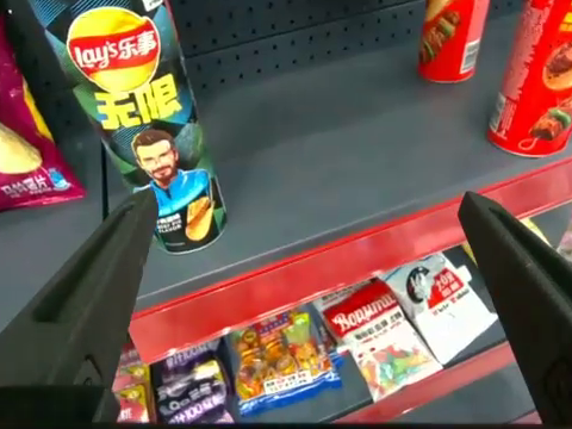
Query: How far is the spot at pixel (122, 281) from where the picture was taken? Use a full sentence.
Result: From the lens, the spot at pixel (122, 281) is about 9.7 centimetres away.
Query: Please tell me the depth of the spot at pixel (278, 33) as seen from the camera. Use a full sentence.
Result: The z-distance from the camera to the spot at pixel (278, 33) is 49.1 centimetres.
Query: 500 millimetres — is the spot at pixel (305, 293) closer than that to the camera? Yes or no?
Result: yes
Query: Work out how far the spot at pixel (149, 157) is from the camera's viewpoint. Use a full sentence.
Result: Along the camera's viewing axis, the spot at pixel (149, 157) is 23.5 centimetres out.
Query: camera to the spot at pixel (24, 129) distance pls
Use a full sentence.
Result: The z-distance from the camera to the spot at pixel (24, 129) is 36.6 centimetres.
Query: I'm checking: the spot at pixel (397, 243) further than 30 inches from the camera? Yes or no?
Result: no
